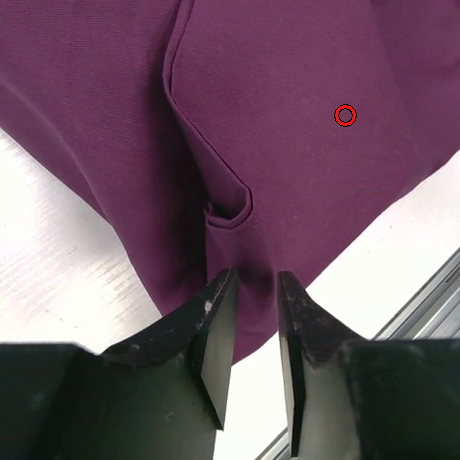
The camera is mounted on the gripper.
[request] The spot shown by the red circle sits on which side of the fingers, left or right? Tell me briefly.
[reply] Should be right.
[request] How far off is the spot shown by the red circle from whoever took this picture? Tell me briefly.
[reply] The camera is 0.204 m from the spot shown by the red circle.
